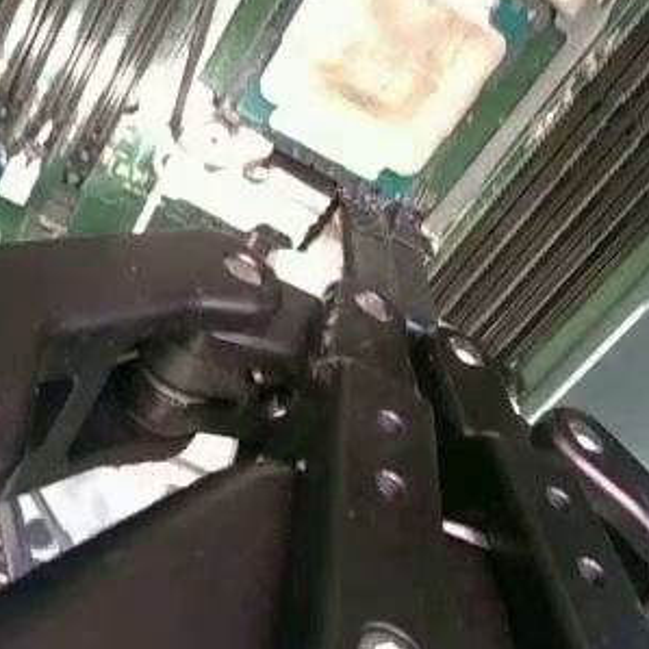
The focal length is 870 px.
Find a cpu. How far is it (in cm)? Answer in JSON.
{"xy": [378, 40], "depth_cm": 18.3}
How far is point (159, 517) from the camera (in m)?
0.073
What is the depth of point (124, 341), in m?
0.099
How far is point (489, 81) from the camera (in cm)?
19.3
